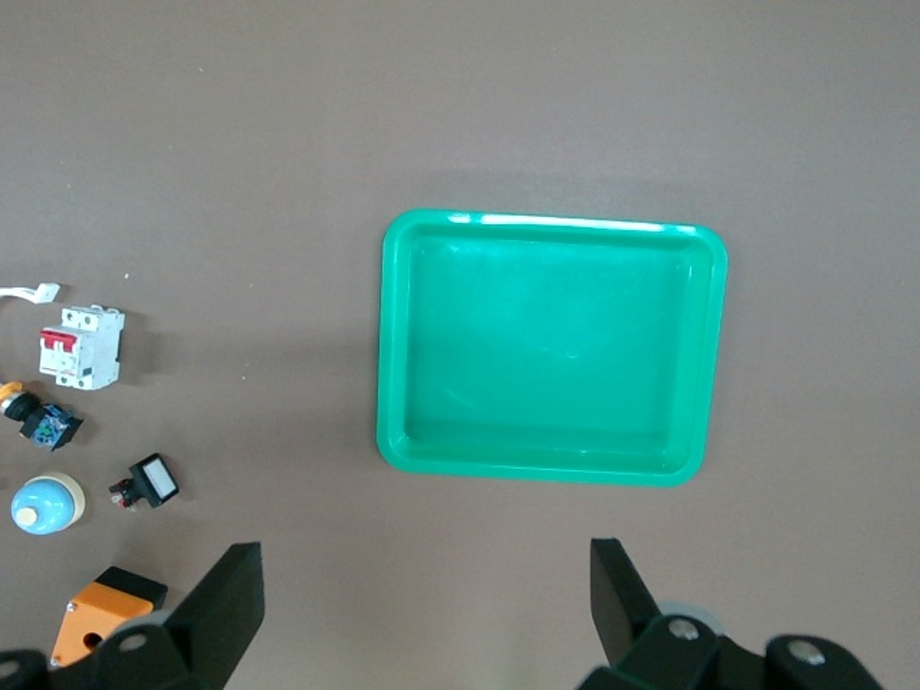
Lateral offset direction of the green tray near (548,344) relative to the TCP: left or right? Confirmed: right.
Still short of the green tray after the jaws advance 70 cm straight ahead? Yes or no? No
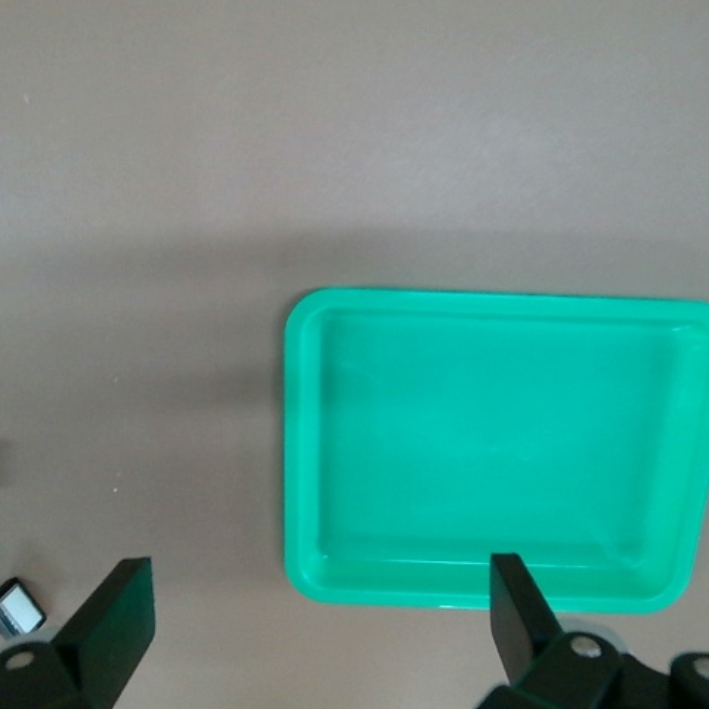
Lateral offset direction of the green tray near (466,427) relative to the TCP: left or right? Confirmed: right.
Still short of the green tray after the jaws advance 20 cm straight ahead? Yes or no? Yes
